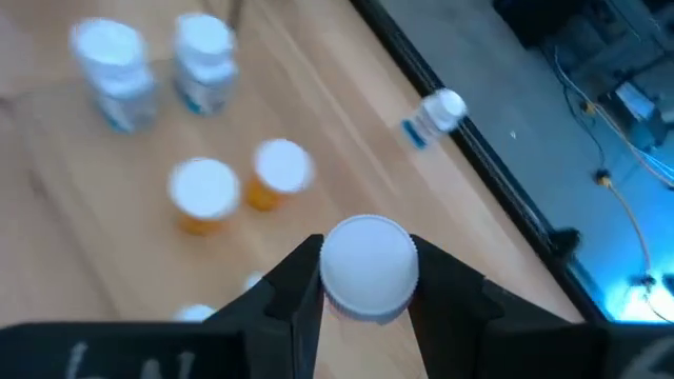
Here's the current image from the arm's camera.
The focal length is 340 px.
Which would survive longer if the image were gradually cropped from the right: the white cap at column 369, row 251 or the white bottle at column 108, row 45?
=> the white bottle
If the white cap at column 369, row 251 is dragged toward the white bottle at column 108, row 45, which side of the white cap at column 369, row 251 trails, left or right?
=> right
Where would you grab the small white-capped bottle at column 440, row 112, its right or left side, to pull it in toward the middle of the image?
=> left
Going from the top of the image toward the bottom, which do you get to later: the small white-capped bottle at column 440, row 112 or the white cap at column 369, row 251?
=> the white cap
